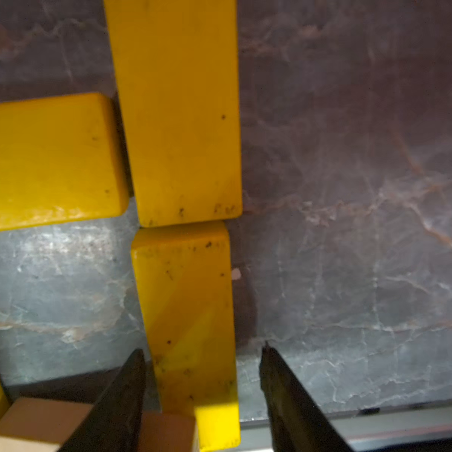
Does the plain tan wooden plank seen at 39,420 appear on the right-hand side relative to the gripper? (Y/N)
N
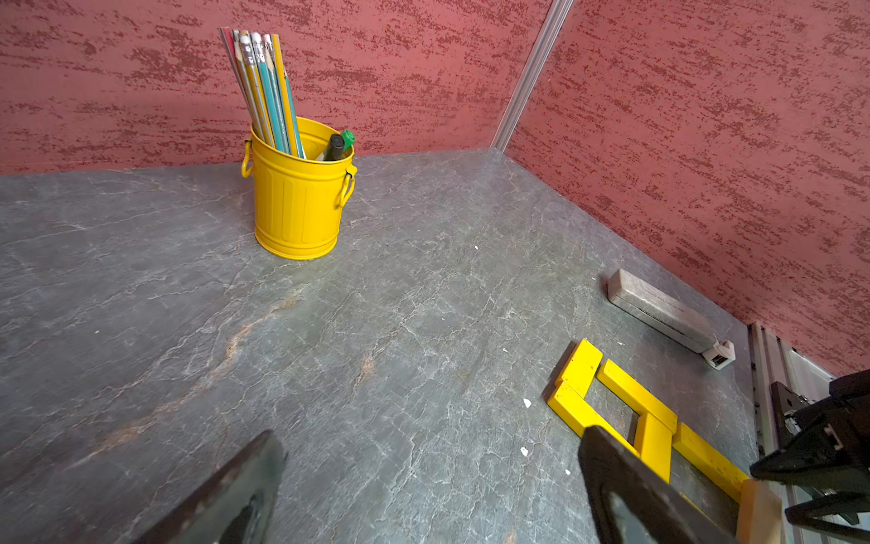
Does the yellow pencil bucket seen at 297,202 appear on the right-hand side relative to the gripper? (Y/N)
N
